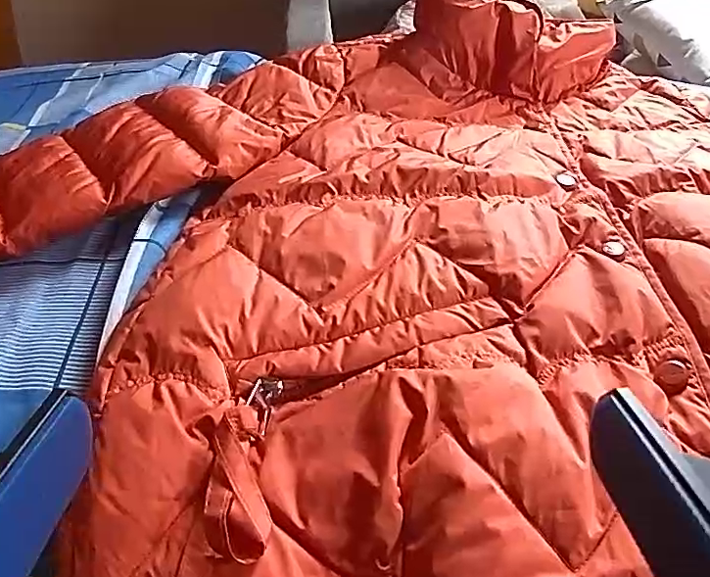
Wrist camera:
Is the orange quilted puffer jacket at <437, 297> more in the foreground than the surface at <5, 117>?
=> yes
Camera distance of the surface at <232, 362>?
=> Somewhere near 27.4 centimeters.
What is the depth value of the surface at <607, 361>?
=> Maybe 26.7 centimeters.
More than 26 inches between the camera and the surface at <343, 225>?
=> no
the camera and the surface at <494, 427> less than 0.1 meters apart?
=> no
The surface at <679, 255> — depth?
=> The camera is 30.5 centimeters from the surface at <679, 255>.
